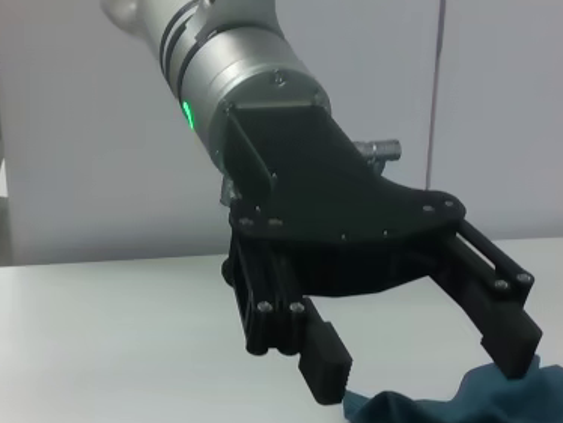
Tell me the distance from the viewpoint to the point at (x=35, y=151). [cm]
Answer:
83
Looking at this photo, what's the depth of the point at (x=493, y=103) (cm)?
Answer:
89
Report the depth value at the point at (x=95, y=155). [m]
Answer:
0.84
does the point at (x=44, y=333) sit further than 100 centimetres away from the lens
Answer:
No.
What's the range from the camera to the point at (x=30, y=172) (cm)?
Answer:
83
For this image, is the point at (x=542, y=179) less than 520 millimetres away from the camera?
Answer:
No.
